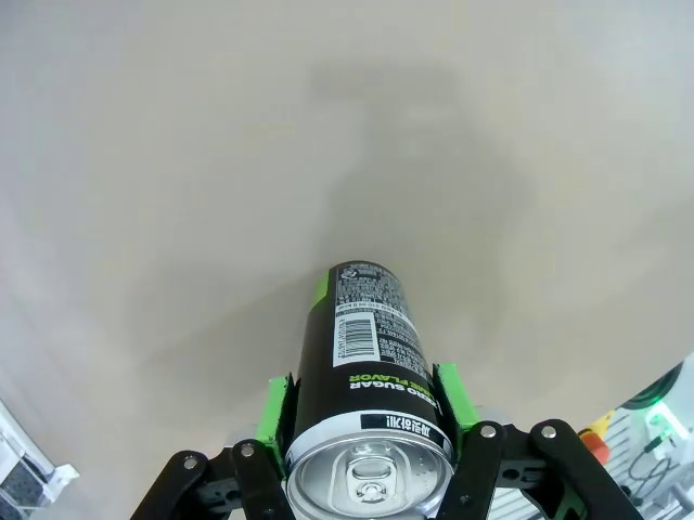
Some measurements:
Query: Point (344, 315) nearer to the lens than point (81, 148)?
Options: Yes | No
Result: Yes
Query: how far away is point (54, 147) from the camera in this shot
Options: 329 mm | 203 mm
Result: 203 mm
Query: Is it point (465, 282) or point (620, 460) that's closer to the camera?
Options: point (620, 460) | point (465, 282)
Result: point (465, 282)
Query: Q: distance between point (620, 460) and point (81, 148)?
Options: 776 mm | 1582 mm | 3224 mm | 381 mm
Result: 776 mm
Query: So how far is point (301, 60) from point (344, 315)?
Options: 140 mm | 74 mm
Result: 140 mm
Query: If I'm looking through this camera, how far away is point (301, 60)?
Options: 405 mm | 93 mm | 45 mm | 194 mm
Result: 194 mm
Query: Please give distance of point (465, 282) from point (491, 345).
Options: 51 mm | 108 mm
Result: 51 mm
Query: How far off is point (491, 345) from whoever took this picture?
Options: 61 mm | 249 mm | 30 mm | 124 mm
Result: 249 mm
